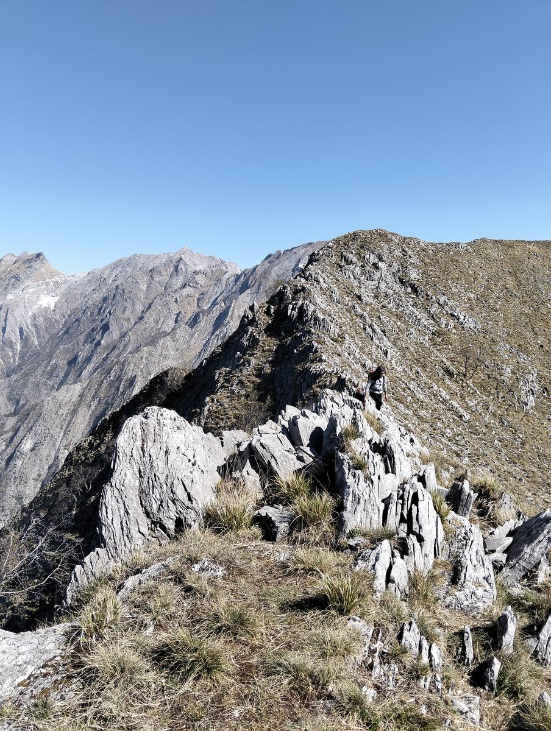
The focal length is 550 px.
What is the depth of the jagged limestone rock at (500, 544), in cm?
530.0
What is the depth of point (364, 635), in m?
3.23
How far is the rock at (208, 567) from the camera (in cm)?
420.0
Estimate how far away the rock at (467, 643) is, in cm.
330.0
